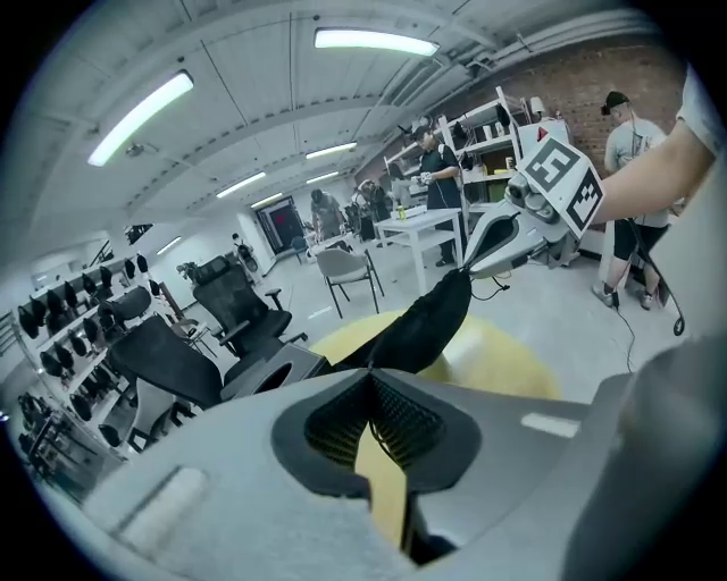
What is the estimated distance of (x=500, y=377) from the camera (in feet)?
0.805

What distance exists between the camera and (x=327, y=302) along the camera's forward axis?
234.9 cm

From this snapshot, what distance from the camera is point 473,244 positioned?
213mm

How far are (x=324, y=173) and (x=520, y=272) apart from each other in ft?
18.773

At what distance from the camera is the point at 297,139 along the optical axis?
2811 mm

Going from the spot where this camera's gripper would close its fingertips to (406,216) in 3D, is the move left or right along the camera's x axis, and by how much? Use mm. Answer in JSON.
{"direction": "right", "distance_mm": 373}

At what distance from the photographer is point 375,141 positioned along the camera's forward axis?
12.961 ft

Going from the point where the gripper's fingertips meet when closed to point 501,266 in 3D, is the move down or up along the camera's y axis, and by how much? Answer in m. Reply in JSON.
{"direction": "up", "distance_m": 0.075}

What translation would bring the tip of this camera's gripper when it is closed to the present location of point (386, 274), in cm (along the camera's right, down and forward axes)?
(29.9, -21.5, 251.7)

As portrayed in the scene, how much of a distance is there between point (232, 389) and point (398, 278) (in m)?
2.171

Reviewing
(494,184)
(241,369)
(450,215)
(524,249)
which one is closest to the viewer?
(524,249)

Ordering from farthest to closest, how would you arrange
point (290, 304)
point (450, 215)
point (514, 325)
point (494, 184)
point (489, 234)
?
point (290, 304), point (494, 184), point (450, 215), point (514, 325), point (489, 234)

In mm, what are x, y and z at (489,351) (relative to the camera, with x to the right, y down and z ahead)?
(254, 140, 301)

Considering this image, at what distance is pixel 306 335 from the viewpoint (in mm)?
1723

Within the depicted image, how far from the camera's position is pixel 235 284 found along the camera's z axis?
139.9cm

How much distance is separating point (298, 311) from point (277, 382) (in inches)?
89.22

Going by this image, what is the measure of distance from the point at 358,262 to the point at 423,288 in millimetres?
674

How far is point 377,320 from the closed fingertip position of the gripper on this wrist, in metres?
0.388

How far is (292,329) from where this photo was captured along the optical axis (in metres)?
1.968

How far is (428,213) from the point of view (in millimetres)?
1611

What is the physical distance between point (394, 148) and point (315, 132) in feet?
6.708

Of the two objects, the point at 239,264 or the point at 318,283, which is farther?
the point at 318,283

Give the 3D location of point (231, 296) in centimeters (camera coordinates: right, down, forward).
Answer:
(-125.5, 11.4, 134.8)

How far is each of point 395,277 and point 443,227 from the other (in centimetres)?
92.9

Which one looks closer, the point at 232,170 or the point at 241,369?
the point at 241,369

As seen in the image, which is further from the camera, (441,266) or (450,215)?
(441,266)

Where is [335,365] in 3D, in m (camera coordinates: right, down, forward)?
(-0.062, 0.163, 0.322)
